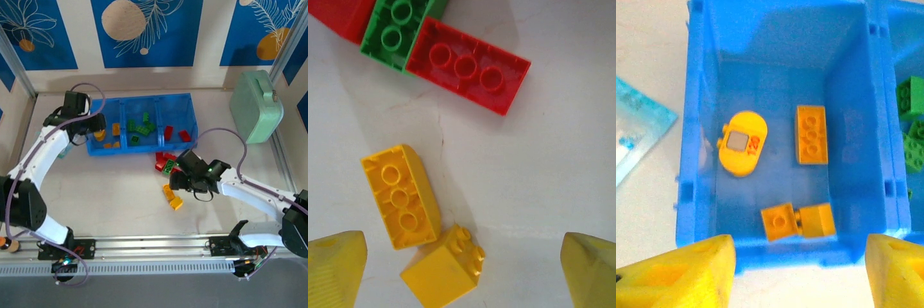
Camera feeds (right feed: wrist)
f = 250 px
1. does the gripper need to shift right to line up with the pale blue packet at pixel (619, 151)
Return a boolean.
False
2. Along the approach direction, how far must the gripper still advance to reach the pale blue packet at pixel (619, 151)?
150 millimeters.
